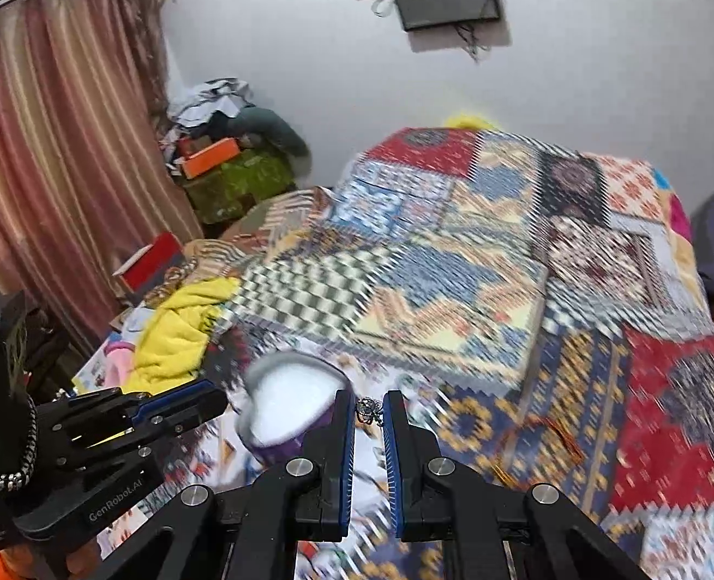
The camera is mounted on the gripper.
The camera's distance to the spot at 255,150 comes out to 158.9 cm.
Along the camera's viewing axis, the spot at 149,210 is 159.2 cm out.
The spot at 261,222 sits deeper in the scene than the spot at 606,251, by 72.7 cm.
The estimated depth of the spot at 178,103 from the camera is 147.1 cm.
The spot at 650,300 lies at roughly 32.6 cm from the camera.
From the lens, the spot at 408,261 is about 38.4 cm away.
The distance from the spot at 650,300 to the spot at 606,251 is 14.0 cm.
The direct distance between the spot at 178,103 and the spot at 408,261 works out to 182.4 cm.
